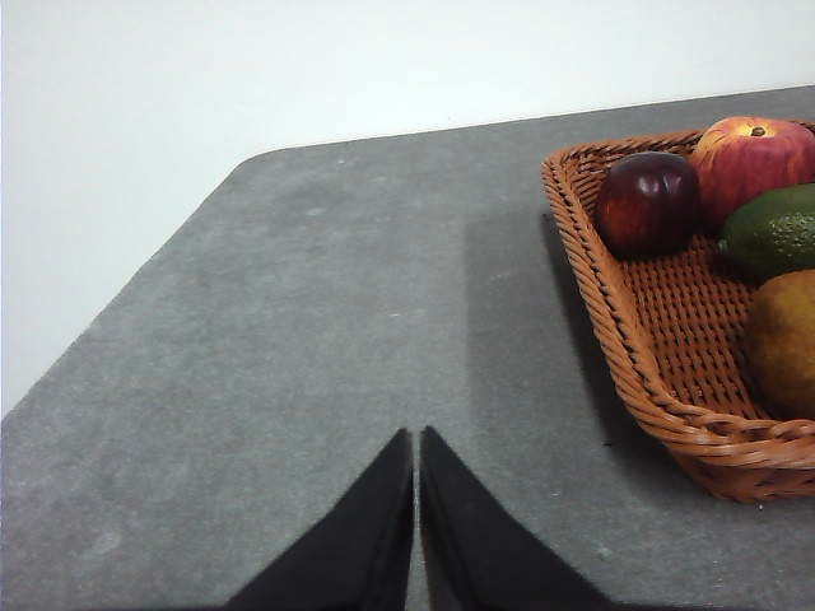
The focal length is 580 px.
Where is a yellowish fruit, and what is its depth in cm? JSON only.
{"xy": [785, 340], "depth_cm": 24.1}
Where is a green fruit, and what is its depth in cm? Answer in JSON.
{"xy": [777, 228], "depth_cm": 30.4}
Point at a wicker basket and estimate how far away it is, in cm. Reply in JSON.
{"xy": [636, 344], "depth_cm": 23.4}
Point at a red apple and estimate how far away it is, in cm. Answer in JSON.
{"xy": [753, 158], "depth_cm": 33.4}
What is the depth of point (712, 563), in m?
0.211
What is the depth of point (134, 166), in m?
0.747
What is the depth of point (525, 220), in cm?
46.4
